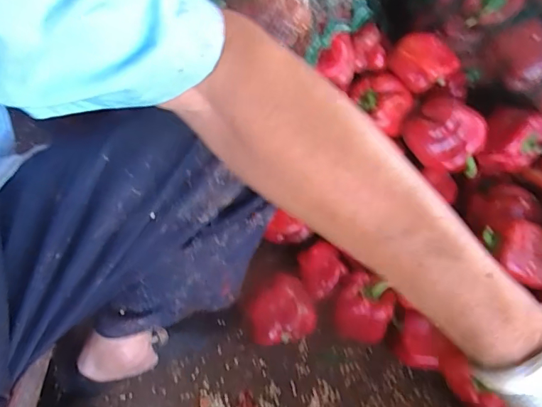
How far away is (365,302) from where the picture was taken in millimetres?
639

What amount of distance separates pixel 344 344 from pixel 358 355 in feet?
0.088

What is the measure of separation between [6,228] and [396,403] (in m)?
0.594

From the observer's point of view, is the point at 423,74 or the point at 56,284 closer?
the point at 56,284

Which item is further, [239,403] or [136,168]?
[239,403]

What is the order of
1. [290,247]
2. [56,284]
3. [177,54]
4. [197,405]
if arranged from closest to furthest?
[177,54], [56,284], [197,405], [290,247]

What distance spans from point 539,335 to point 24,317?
0.377m

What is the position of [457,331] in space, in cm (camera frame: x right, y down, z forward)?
(10.0, 6.8, 24.0)

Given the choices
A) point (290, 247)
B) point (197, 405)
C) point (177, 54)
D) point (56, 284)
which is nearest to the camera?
point (177, 54)

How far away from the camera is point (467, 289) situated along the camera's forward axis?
0.226m

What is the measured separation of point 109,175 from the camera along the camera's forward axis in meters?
0.394

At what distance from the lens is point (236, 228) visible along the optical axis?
42.6 centimetres

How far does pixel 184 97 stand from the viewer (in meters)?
0.259

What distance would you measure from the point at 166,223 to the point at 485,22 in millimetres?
658

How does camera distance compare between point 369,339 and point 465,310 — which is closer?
point 465,310

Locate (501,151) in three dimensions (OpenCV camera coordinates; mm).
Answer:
(353, -79, 693)

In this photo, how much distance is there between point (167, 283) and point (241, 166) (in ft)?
0.755

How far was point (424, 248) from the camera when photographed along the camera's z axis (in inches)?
9.12

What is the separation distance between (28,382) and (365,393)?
47.4cm

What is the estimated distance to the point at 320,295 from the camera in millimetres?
683

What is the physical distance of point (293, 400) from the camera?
0.658 metres

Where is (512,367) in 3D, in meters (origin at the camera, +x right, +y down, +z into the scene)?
(0.120, 0.082, 0.226)

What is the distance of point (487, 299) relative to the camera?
22.5cm
